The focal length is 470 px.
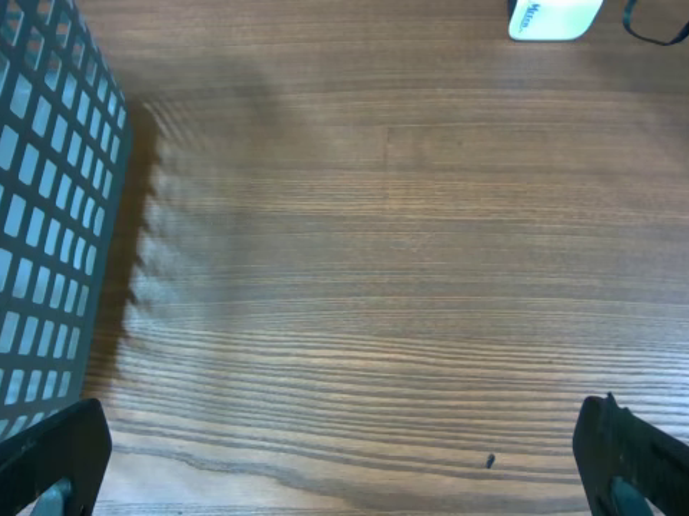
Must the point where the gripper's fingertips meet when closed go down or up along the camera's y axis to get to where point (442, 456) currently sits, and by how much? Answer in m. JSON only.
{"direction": "down", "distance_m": 0.142}

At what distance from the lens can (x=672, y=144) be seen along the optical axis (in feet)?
1.606

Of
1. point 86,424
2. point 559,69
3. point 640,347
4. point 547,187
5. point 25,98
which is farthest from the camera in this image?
point 559,69

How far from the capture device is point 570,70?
515 mm

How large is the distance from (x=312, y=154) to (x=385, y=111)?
93mm

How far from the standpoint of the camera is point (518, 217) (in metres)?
0.469

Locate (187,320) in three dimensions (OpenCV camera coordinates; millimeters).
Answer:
(-150, 60, 444)

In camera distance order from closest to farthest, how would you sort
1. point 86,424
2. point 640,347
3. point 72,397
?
point 86,424
point 72,397
point 640,347

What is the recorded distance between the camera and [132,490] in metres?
0.404

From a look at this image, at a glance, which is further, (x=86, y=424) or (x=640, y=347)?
(x=640, y=347)

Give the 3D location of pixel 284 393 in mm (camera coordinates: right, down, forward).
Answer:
(-54, 124, 425)

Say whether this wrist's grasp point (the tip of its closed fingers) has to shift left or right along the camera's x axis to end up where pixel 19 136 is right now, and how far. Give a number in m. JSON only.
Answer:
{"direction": "left", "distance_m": 0.205}

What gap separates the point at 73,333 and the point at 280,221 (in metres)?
0.208

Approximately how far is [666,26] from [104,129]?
61.4cm

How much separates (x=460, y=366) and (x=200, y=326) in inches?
9.70

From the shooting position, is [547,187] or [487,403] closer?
[487,403]

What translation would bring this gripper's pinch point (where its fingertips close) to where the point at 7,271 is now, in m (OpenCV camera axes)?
(-0.212, -0.025, 0.197)

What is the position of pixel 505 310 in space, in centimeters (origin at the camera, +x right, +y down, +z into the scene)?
(15.4, 5.0, 44.4)

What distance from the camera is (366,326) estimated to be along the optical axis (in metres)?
0.441

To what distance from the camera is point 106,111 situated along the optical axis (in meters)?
0.413

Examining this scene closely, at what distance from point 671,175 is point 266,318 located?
439 mm

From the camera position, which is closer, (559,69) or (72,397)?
(72,397)

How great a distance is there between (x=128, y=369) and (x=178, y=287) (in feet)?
0.287

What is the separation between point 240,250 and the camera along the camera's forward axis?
462 mm

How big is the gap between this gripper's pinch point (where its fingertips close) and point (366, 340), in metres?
0.346

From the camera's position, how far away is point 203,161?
1.602 ft

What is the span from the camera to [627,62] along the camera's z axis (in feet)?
1.697
